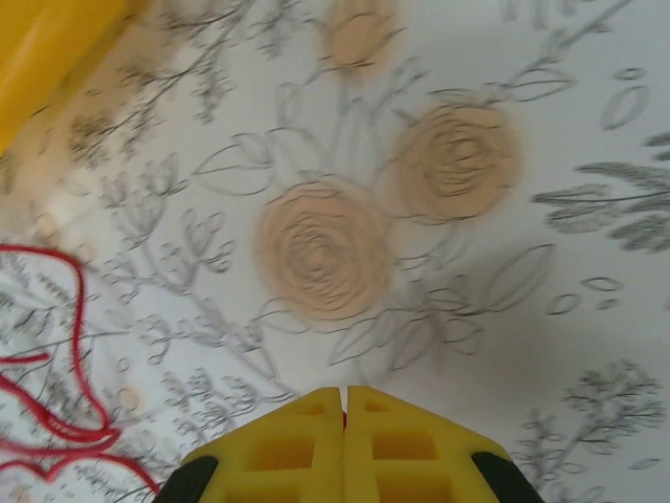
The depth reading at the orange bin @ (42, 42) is 9.0 cm.
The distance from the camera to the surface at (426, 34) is 9.1 cm.
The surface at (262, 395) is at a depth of 12.5 cm.
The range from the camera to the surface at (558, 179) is 8.7 cm.
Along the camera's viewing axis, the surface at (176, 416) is 14.0 cm out.
